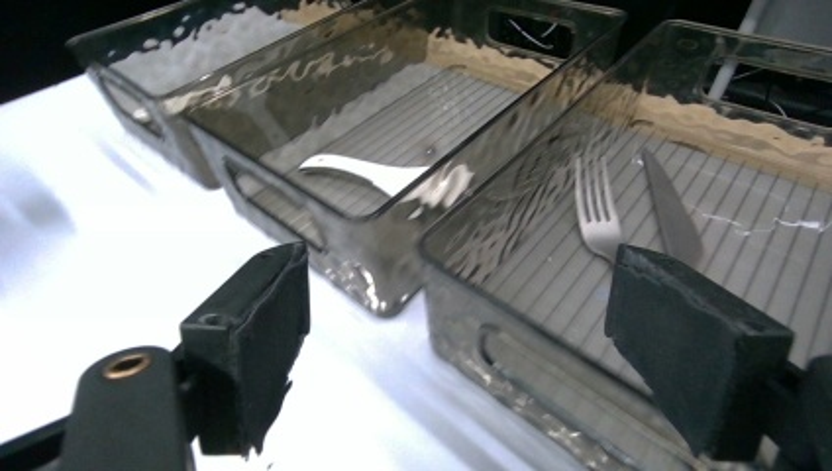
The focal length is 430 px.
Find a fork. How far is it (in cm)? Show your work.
Pixel: (597, 218)
Edges: (577, 212), (614, 204)
Apparent size = √((614 − 577)² + (212 − 204)²) = 38 px
Actual size ≈ 2.4 cm
Depth = focal length × actual size / apparent size = 430 × 2.4 / 38 = 27.2 cm
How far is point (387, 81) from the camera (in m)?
0.38
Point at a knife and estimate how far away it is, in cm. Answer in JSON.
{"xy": [674, 218], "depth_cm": 25.5}
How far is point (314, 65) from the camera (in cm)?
32.3
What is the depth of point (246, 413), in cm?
6.6
